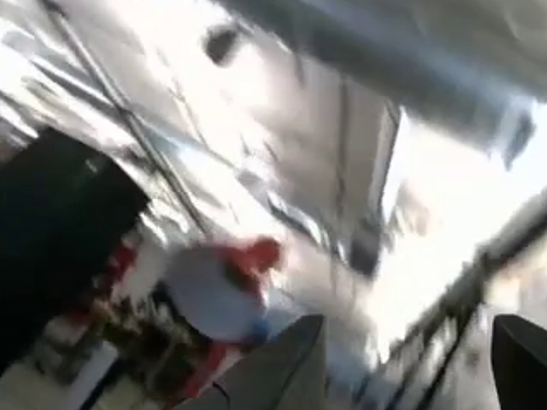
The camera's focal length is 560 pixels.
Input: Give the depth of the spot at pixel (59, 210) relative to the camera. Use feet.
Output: 10.0
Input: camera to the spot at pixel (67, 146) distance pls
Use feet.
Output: 10.5
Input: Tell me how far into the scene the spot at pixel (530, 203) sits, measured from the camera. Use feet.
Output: 7.1
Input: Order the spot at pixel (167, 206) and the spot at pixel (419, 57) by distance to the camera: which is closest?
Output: spot at pixel (419, 57)
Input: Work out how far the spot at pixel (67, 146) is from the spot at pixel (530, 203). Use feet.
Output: 7.9
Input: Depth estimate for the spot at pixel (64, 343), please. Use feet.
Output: 18.6
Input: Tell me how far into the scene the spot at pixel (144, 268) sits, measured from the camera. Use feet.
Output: 19.7
